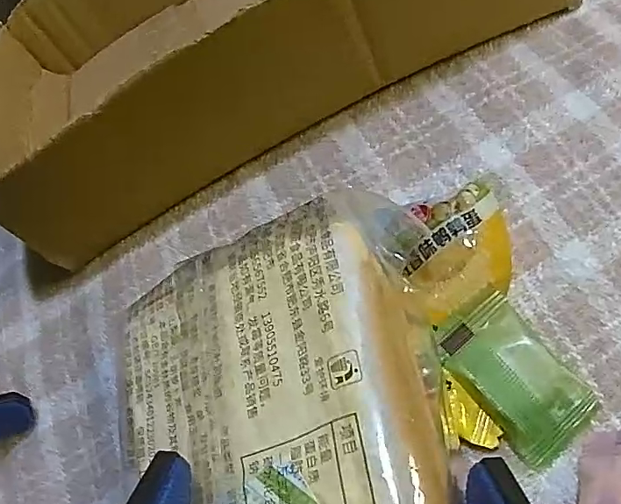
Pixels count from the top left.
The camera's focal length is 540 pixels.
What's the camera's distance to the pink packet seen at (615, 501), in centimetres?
10.1 centimetres

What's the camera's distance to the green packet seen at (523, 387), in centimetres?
12.4 centimetres

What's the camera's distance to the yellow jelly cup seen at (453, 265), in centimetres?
13.8 centimetres

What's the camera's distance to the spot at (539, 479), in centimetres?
11.9 centimetres

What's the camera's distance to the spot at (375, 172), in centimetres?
18.1 centimetres

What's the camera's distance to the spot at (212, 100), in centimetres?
17.0 centimetres

